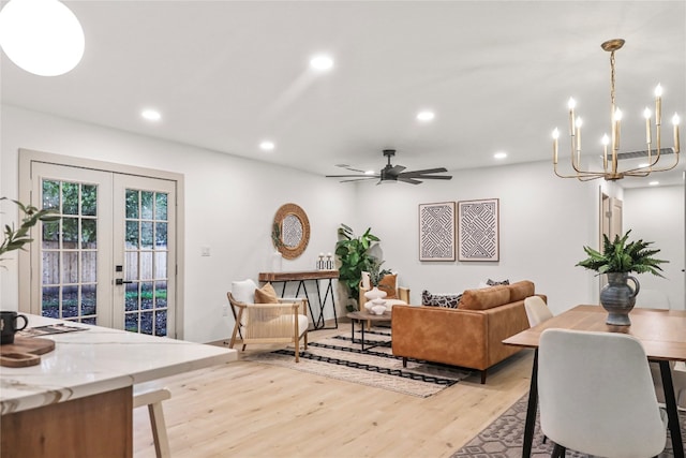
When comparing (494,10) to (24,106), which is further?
(24,106)

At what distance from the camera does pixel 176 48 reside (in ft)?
9.11

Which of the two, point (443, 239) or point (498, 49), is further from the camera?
point (443, 239)

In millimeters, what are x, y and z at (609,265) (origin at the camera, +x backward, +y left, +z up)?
(-2723, -1576, -216)

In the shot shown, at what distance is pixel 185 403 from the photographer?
138 inches

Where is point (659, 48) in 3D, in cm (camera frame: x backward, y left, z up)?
(-276, -190, 108)

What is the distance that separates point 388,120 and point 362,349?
101 inches

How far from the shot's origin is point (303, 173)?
703 cm

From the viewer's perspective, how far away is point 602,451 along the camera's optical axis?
1.85m

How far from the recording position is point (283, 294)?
647 cm

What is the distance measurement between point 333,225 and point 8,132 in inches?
182

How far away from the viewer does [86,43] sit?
2686 millimetres

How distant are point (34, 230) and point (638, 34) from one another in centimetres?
473

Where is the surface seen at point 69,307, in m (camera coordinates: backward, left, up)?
(-4.23, 2.52, -0.72)

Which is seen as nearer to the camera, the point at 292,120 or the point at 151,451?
the point at 151,451

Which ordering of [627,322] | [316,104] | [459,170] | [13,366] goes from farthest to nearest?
[459,170] > [316,104] > [627,322] > [13,366]

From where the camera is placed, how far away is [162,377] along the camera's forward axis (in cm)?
123

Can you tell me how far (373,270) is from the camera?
7.14 m

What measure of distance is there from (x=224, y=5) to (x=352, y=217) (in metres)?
5.79

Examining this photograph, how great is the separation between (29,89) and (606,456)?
14.0 ft

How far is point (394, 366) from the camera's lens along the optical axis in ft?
15.1

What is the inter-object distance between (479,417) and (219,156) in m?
4.16

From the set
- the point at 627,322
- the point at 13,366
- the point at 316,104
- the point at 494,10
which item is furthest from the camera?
the point at 316,104
